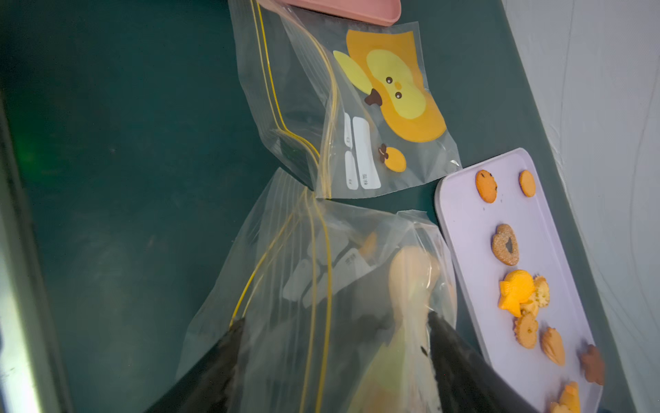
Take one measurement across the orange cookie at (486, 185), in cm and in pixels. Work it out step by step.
True size ≈ 4.6 cm
Opposite edges: (480, 170), (493, 202)
Size in pixels = √((493 - 480)² + (202 - 170)²) = 35 px
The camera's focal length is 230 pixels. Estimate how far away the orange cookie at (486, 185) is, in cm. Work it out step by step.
Distance = focal length × true size / size in pixels = 230 × 4.6 / 35 = 30.2 cm
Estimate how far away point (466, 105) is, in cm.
34.7
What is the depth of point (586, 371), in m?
0.371
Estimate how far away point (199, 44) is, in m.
0.165
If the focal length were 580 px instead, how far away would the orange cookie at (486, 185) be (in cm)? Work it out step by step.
Distance = focal length × true size / size in pixels = 580 × 4.6 / 35 = 76.2 cm
